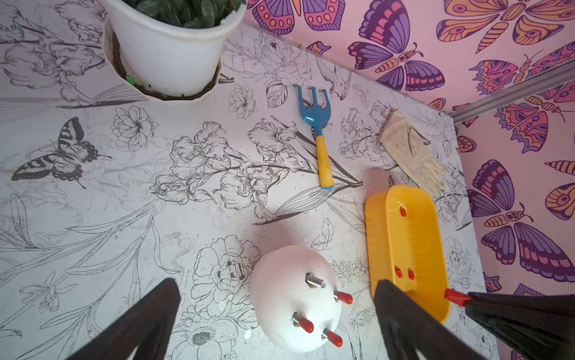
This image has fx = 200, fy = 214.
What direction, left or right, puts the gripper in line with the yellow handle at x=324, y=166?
Right.

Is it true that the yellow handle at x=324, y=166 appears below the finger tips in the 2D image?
No.

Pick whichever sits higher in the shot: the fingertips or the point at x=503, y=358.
The fingertips.

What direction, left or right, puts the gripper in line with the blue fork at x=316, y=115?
Right.

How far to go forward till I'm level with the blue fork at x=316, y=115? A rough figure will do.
36 cm.

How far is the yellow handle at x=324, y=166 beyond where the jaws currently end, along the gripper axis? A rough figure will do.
30 cm.

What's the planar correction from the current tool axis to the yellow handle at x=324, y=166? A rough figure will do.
Right by 9 cm / down by 7 cm.

